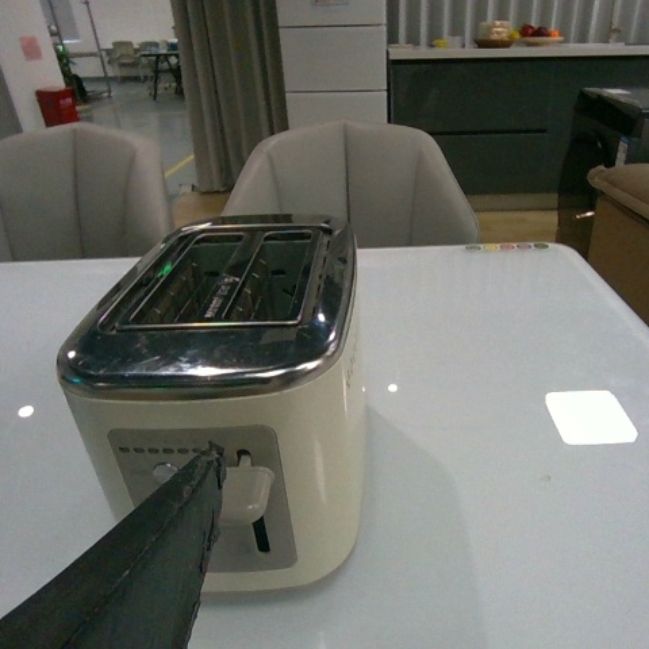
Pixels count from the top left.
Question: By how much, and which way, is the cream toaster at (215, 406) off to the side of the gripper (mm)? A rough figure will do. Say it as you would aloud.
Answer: Left: eighty-five millimetres

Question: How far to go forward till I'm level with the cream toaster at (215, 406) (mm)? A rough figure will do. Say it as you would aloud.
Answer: One hundred twenty-five millimetres

